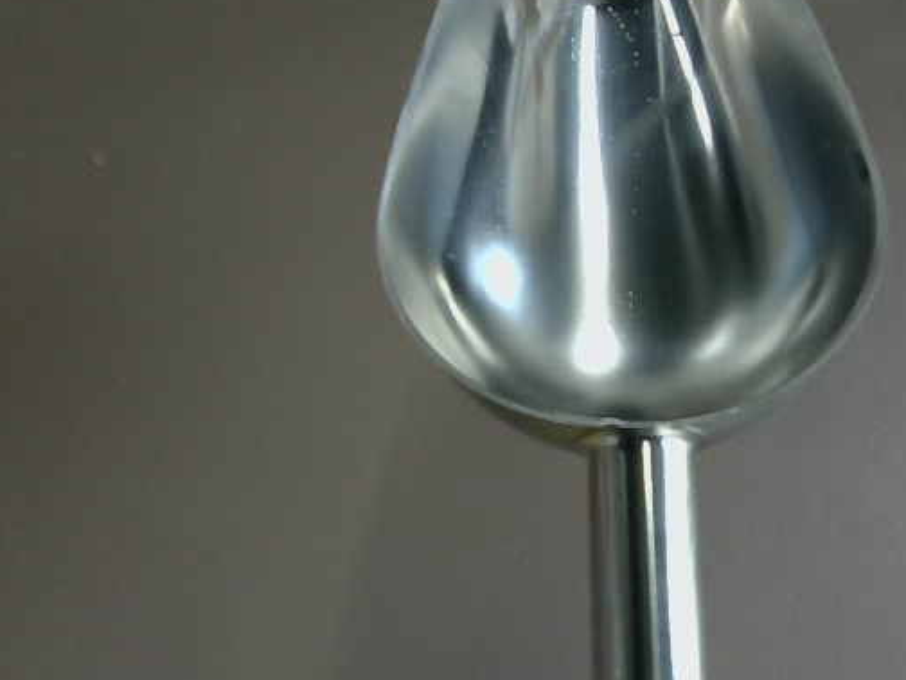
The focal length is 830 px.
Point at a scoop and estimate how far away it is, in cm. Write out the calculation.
Pixel: (633, 213)
Endpoints: (380, 250), (790, 385)
Size in pixels = sqrt((790 - 380)^2 + (385 - 250)^2) = 432 px
Real size ≈ 7.7 cm
Distance = focal length * real size / size in pixels = 830 * 7.7 / 432 = 14.8 cm
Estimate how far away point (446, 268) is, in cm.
14.7
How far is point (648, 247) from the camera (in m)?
0.15
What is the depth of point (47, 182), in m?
0.35
